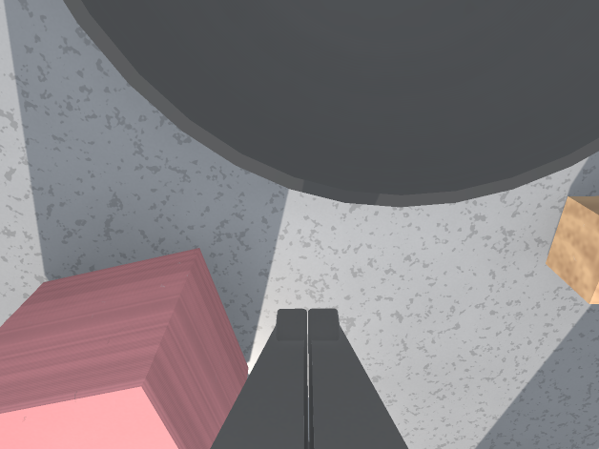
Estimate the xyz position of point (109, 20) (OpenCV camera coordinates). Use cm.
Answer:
(-3.6, -3.9, 7.5)

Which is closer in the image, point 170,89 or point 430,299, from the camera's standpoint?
point 170,89

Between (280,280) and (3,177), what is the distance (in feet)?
0.313

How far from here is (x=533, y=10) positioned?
0.098 metres

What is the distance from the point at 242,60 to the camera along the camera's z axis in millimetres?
95

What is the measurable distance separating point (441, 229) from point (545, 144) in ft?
0.165

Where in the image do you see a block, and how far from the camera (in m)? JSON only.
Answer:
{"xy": [118, 362], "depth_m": 0.092}

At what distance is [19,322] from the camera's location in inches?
4.69

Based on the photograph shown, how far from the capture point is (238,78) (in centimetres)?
9.3

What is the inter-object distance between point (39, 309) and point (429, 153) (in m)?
0.125

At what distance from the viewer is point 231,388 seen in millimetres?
136

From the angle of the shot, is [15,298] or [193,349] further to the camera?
[15,298]

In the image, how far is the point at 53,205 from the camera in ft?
0.422

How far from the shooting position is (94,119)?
4.59 inches

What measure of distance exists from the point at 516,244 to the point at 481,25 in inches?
2.98

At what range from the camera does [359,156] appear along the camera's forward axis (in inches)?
3.78

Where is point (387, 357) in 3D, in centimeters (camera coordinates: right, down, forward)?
(3.7, 5.5, 16.2)
